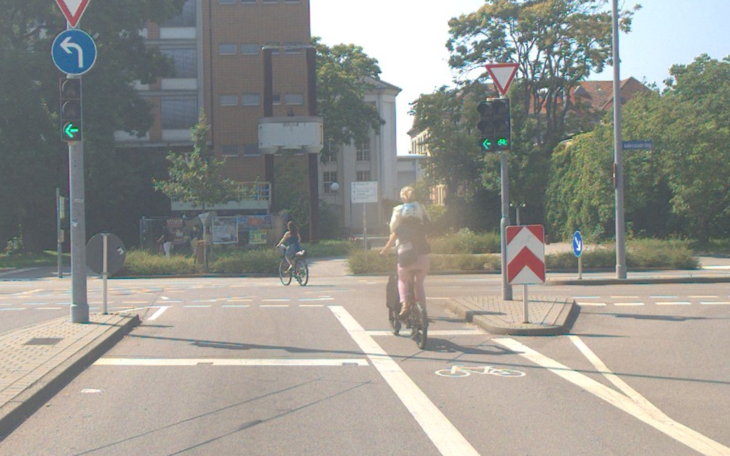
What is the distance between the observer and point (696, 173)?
4445cm

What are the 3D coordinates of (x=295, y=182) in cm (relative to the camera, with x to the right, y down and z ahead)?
(-432, -274, 6731)

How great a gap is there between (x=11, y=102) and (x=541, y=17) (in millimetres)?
33674

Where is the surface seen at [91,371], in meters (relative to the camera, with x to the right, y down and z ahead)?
(-2.66, 1.34, 10.41)

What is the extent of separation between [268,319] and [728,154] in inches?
1238

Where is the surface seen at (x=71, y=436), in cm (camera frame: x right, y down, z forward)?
(-204, 138, 739)

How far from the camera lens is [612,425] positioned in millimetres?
8201

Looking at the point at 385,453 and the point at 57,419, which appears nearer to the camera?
the point at 385,453

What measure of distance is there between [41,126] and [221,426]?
47.9 meters

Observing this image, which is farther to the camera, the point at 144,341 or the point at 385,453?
the point at 144,341

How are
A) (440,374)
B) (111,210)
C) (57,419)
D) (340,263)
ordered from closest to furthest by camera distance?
(57,419)
(440,374)
(340,263)
(111,210)

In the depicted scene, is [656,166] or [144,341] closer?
[144,341]

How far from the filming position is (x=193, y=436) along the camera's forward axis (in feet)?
24.6

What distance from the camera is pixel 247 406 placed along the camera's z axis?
8708mm

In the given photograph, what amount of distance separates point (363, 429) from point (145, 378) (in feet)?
9.82

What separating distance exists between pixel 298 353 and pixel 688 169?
35.4 metres

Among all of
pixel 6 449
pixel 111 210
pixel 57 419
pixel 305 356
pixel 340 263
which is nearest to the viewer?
pixel 6 449

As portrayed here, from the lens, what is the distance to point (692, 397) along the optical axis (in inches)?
372

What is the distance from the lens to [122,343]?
1304 cm

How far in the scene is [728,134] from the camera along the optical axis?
1731 inches

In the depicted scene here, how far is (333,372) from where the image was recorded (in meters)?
10.7

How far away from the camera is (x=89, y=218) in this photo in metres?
61.3

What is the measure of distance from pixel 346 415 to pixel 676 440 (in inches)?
95.5
